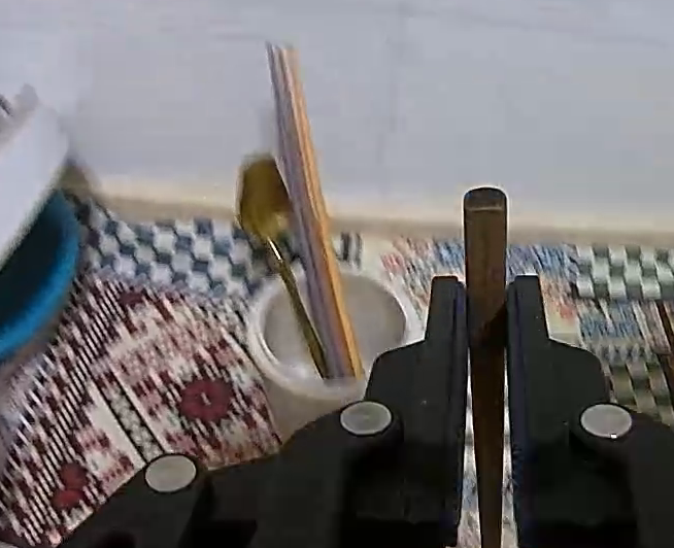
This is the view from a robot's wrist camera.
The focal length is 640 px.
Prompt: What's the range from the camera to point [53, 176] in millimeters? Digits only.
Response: 340

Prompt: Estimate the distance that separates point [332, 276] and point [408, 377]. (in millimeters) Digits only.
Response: 265

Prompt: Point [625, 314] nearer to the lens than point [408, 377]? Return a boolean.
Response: false

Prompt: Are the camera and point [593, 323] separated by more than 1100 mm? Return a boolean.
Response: false

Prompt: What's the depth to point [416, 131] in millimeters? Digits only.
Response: 434

